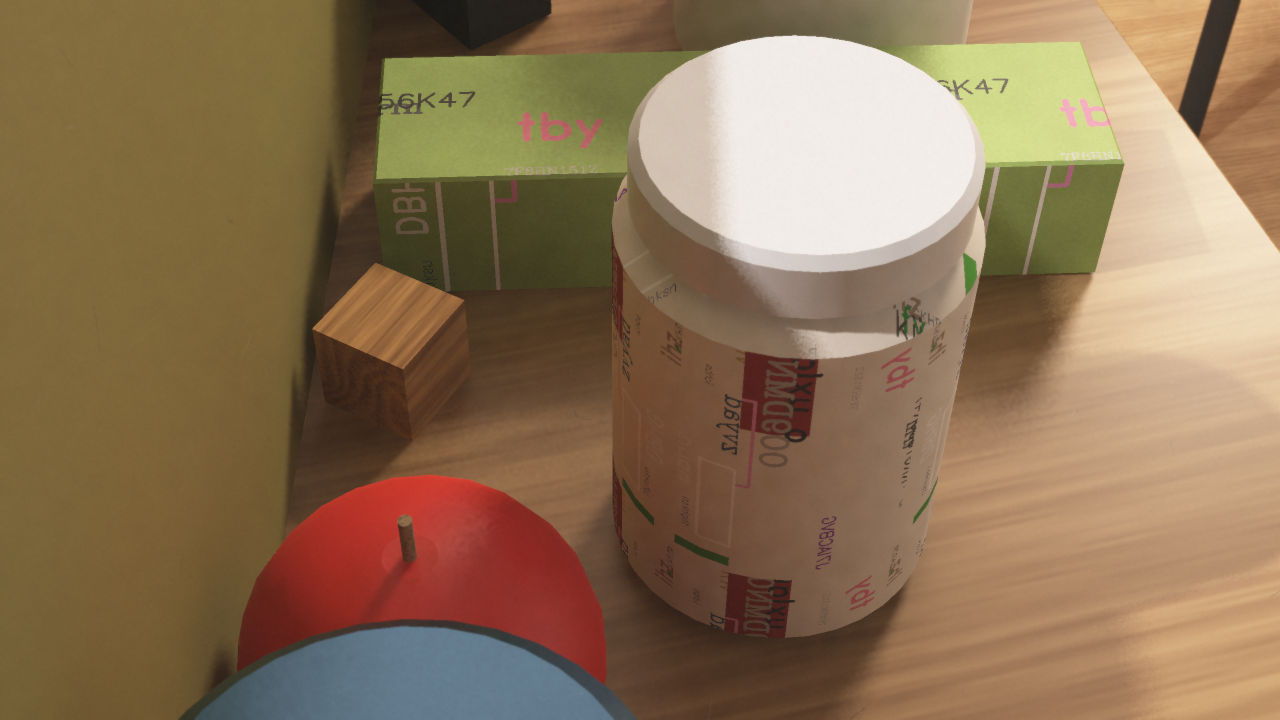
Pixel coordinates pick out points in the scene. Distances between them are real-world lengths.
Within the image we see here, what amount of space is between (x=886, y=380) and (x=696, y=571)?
0.066 metres

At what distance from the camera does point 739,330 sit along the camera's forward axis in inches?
12.05

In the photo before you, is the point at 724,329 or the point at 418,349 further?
the point at 418,349

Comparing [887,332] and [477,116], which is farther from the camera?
[477,116]

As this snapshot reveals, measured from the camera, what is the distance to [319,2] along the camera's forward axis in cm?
42.8

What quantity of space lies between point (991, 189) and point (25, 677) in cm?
26.9

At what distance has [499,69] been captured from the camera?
441 millimetres

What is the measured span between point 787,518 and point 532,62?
15.8 cm

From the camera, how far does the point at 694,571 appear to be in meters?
0.357

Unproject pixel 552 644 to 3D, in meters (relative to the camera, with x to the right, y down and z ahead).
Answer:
(-0.015, 0.049, 0.311)

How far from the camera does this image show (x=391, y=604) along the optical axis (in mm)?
304

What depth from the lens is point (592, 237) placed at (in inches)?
16.91

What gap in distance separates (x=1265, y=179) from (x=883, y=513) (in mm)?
1648

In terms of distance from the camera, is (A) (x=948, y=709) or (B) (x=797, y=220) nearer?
(B) (x=797, y=220)

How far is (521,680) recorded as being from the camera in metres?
0.237

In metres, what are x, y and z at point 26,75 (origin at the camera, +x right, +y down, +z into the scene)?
(-0.076, -0.035, 0.222)

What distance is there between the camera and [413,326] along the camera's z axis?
0.399 m
